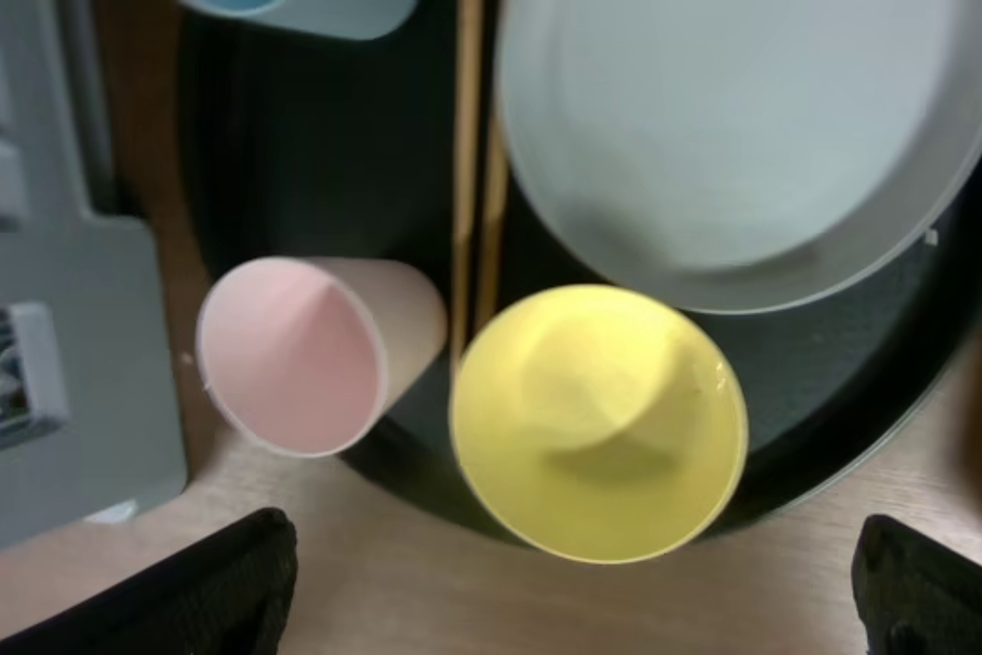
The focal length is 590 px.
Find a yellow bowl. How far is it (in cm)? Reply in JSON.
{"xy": [599, 410], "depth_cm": 28.3}
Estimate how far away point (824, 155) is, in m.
0.239
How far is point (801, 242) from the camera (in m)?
0.248
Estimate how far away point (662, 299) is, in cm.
25.2
